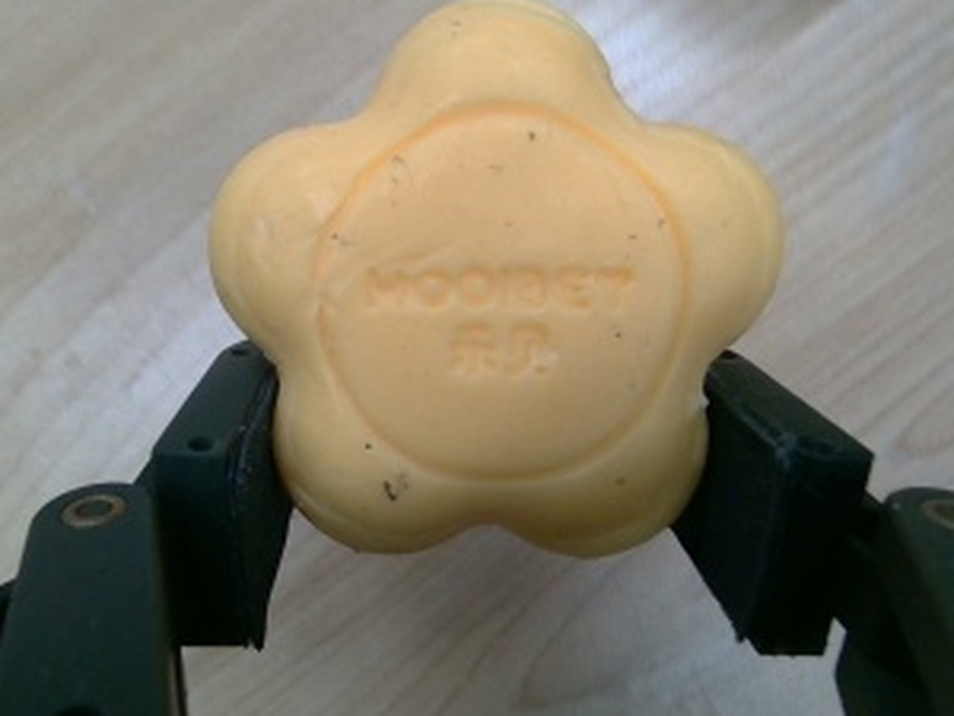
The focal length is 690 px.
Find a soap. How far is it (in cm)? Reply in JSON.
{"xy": [494, 249], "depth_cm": 6.0}
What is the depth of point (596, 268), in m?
0.06
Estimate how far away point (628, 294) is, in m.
0.06
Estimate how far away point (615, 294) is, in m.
0.06
